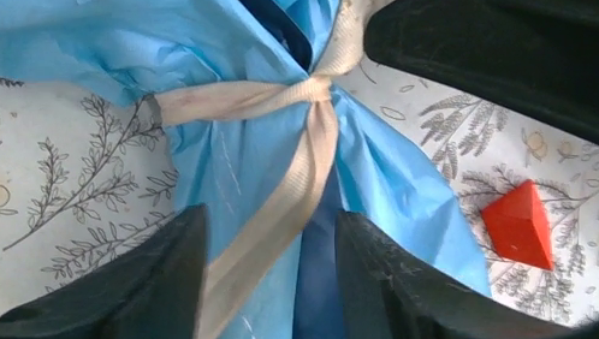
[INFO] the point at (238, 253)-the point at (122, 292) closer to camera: the point at (122, 292)
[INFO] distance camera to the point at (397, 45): 0.138m
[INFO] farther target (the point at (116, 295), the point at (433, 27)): the point at (433, 27)
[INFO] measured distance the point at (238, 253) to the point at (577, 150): 0.205m
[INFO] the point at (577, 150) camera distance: 0.270m
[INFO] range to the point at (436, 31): 0.133m
